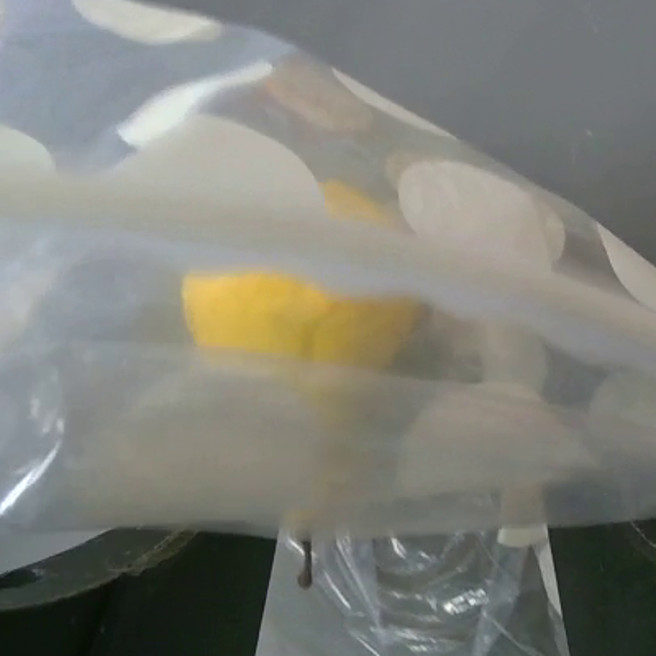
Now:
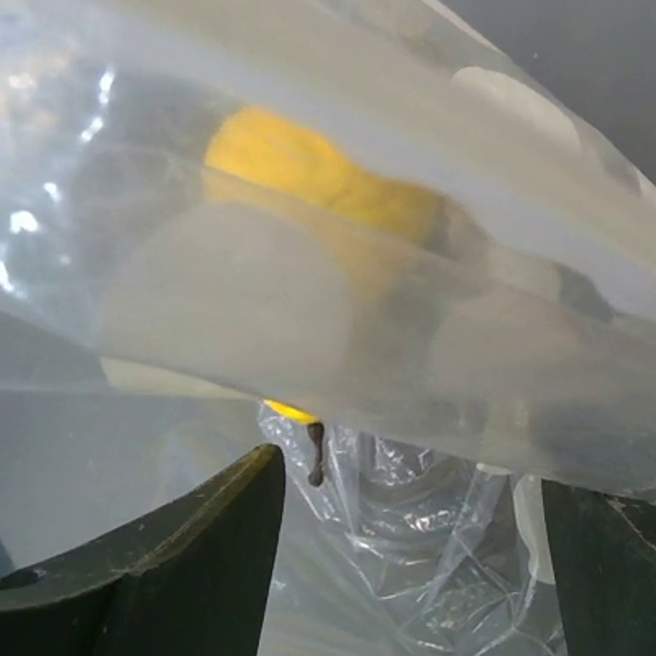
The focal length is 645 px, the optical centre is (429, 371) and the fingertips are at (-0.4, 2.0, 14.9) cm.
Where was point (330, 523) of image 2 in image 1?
[354, 619]
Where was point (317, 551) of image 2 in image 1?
[344, 652]
